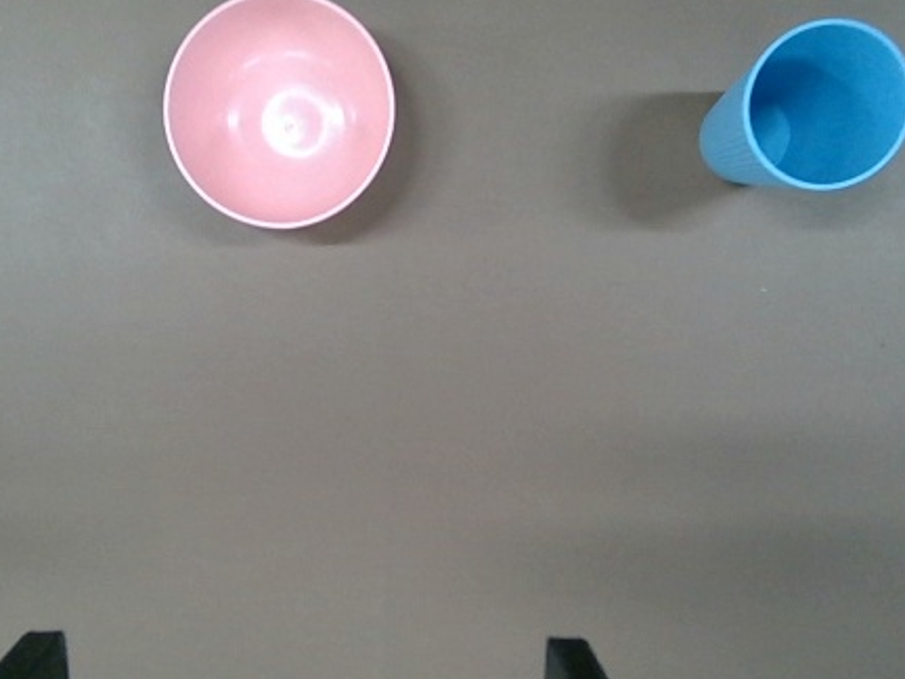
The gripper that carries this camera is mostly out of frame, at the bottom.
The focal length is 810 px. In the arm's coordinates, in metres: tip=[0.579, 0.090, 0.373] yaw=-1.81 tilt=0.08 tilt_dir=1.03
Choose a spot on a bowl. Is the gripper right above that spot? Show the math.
Bowl: pixel (281, 93)
Spot straight below the gripper: (390, 397)
Error right in the image ≈ -0.065 m
Error up in the image ≈ 0.194 m
Image right, in the arm's axes = (cos(yaw), sin(yaw)) = (cos(-1.81), sin(-1.81)) = (-0.237, -0.972)
Image up, in the arm's axes = (-sin(yaw), cos(yaw)) = (0.972, -0.237)
Move = error right · image right + error up · image up = -0.065 · (-0.237, -0.972) + 0.194 · (0.972, -0.237) = (0.204, 0.017) m
Goal = tip + move = (0.579, 0.090) + (0.204, 0.017) = (0.783, 0.107) m
Distance to move = √(0.204² + 0.017²) = 0.205 m
Lined up (within 0.02 m)? 0.205 ≥ 0.02, so no
